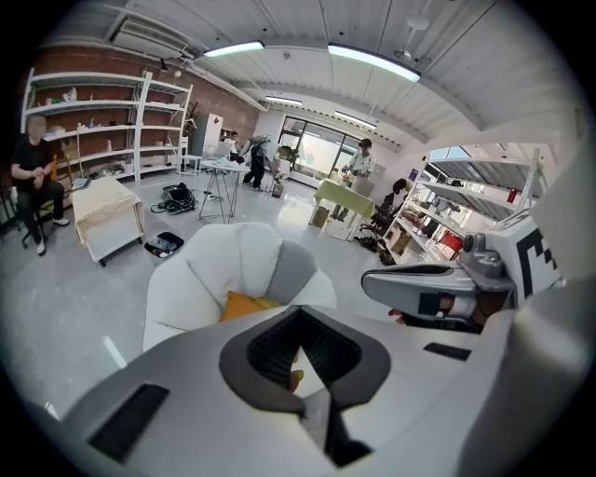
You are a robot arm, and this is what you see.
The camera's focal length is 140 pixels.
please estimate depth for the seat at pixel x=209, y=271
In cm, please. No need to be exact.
49cm

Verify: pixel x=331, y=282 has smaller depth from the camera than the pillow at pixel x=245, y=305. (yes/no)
no

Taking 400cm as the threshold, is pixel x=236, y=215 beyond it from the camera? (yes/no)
no

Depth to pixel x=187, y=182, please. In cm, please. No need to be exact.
224cm

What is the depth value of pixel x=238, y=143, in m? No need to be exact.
4.51m

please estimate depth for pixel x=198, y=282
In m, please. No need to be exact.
0.46m

